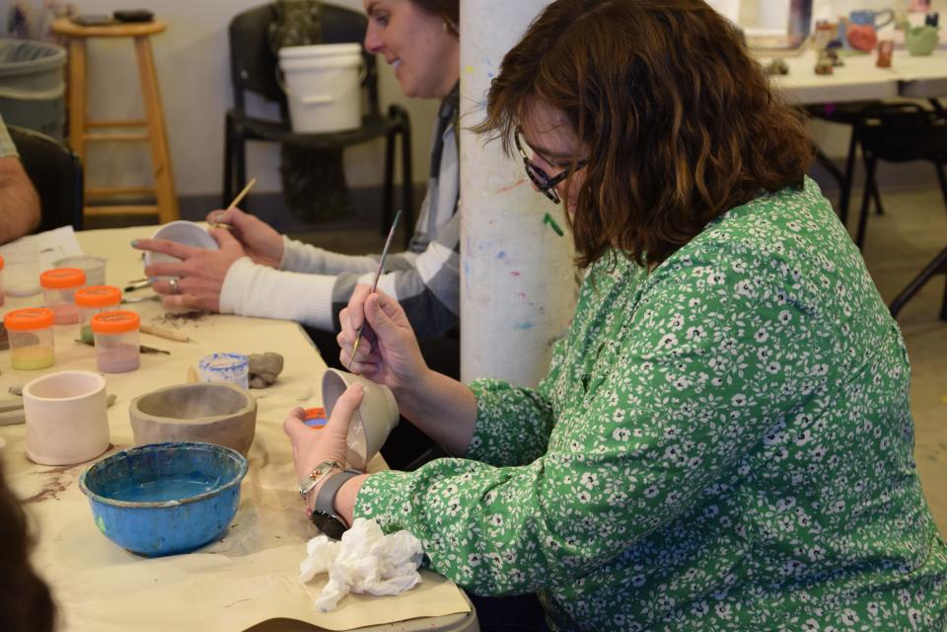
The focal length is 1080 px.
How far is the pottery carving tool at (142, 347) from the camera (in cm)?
178.5
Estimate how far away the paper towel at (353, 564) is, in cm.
115.8
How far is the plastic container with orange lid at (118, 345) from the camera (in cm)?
169.9
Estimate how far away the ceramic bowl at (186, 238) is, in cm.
210.5
